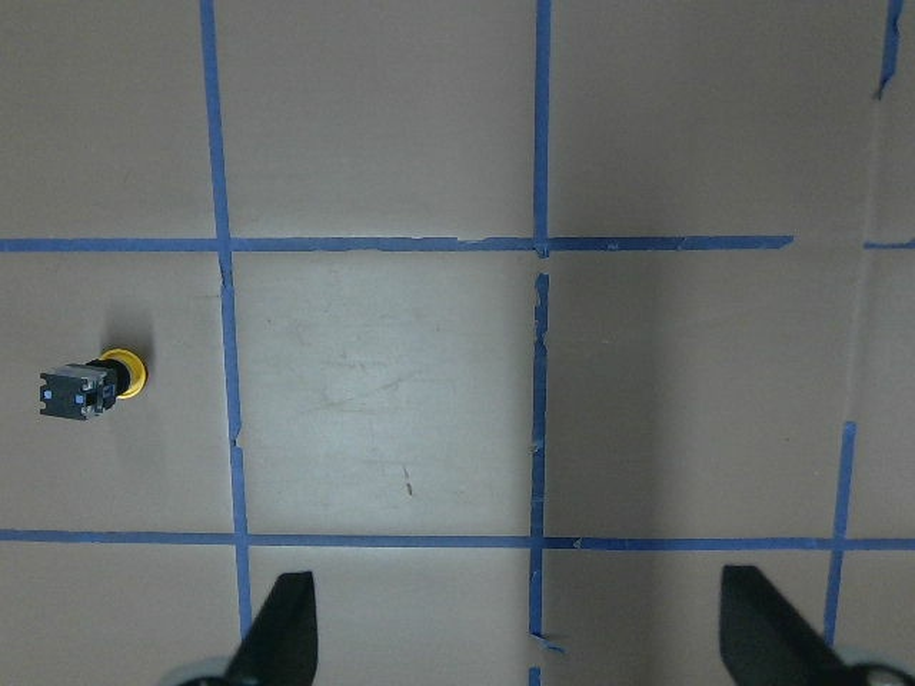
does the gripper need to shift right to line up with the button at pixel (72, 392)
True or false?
false
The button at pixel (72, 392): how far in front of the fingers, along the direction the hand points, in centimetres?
28.7 centimetres
